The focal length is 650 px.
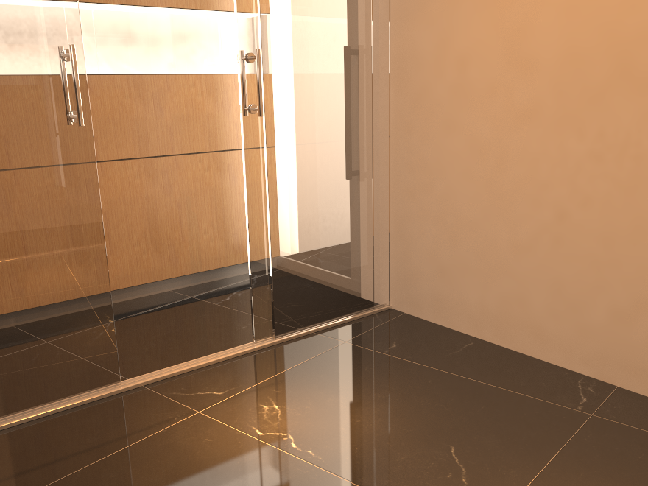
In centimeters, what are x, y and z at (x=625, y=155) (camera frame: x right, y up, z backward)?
(128, 37, -275)

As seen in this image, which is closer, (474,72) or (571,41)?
(571,41)

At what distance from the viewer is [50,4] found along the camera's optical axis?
261 cm

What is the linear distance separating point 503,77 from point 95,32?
2.38 m

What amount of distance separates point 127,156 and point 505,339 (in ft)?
8.35

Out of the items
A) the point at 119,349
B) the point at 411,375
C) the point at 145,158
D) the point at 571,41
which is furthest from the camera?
the point at 145,158

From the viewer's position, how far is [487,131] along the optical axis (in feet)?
10.8

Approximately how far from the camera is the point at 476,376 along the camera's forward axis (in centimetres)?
309

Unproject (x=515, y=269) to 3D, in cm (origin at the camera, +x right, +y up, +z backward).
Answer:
(97, -14, -329)

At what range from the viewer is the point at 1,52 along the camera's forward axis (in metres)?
2.53

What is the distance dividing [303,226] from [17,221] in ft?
4.70

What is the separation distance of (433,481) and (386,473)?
0.17 meters

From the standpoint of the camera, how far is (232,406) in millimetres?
2866

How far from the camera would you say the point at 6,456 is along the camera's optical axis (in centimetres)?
252

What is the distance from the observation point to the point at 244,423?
2.72m

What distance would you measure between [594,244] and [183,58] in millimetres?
2797

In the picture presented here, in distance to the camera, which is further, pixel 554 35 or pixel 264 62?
pixel 264 62

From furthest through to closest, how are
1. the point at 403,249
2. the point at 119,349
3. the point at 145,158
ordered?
the point at 145,158, the point at 403,249, the point at 119,349

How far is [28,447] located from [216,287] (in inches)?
83.5

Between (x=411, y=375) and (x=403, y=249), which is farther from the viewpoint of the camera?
(x=403, y=249)

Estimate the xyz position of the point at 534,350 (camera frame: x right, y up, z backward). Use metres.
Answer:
(1.07, -0.55, -3.28)

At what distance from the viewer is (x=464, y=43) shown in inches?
131

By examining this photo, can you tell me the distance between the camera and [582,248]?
2.98 m
